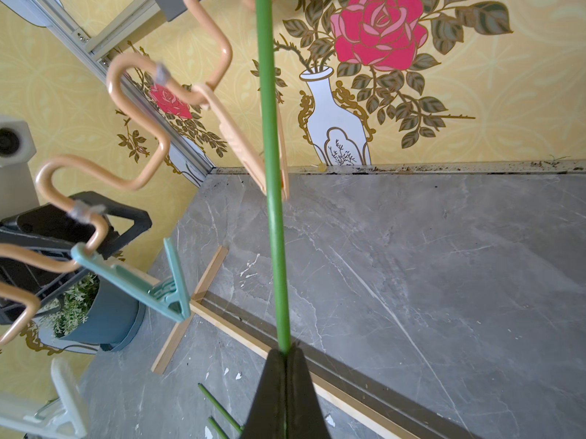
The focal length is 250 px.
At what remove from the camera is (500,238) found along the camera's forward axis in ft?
1.202

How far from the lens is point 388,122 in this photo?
474 millimetres

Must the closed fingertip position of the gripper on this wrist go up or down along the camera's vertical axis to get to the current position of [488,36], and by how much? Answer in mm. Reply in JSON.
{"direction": "up", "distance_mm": 264}

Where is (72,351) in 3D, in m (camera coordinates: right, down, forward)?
(-0.594, 0.330, 0.630)

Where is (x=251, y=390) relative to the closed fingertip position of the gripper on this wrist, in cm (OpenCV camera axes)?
(-6.4, 20.8, 30.2)

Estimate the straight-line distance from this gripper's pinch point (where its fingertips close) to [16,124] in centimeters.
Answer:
26.0

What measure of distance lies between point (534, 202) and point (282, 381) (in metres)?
0.463

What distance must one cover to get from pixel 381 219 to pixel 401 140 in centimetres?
15.4

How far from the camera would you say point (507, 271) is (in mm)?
342

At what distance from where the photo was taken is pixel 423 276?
38.3 cm

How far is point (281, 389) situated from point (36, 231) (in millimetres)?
214

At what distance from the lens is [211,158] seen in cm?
82.0

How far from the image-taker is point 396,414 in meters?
0.310

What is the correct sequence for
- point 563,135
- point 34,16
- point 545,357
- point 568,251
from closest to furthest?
1. point 545,357
2. point 568,251
3. point 563,135
4. point 34,16

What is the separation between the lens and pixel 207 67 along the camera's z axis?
1.689 ft

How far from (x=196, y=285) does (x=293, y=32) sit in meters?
0.520

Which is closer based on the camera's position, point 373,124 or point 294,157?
point 373,124

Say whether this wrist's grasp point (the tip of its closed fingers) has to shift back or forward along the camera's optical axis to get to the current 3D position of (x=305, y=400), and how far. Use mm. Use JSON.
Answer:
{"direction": "back", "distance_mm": 27}

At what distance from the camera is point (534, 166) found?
40.3cm

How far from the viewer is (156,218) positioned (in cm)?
76.8

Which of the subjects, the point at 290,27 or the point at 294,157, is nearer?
the point at 290,27

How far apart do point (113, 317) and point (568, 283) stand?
781mm

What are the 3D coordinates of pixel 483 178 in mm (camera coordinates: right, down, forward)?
(312, -63, 425)

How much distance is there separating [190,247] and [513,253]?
66.0 centimetres

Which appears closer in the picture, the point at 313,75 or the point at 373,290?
the point at 373,290

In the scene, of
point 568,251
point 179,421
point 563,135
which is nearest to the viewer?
point 568,251

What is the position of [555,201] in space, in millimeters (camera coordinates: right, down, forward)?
(364, -23, 363)
